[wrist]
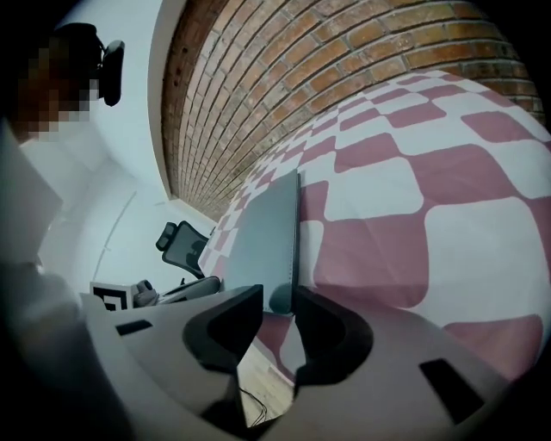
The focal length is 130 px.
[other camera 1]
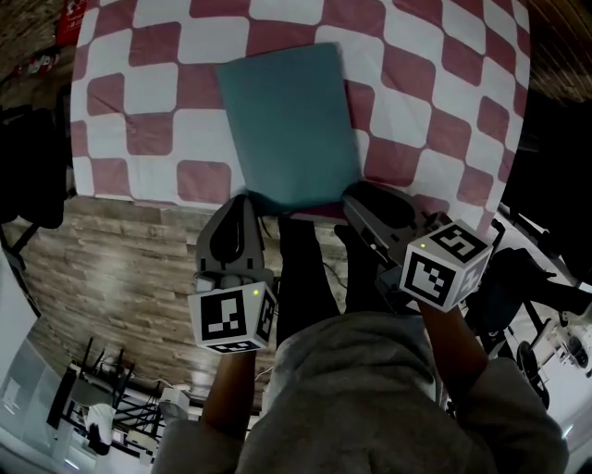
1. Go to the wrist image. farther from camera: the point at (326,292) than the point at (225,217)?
no
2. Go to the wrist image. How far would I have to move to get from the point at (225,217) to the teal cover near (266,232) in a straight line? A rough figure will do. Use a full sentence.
The distance of the point at (225,217) from the teal cover near (266,232) is about 14 inches.
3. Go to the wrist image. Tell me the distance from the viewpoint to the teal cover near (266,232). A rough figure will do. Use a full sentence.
The range from the camera to the teal cover near (266,232) is 7 inches.
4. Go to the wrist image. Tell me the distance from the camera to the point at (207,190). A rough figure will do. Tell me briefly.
The point at (207,190) sits 54 inches from the camera.
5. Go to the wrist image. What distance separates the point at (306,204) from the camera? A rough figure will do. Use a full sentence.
Seen from the camera, the point at (306,204) lies at a depth of 7 inches.
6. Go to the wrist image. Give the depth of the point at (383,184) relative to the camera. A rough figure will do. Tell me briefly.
The depth of the point at (383,184) is 4 inches.
